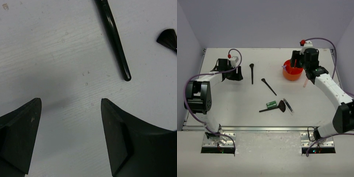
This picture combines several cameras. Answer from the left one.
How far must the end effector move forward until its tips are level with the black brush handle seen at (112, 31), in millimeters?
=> 99 millimeters
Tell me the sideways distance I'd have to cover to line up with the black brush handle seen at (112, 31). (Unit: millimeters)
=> right: 54 millimeters
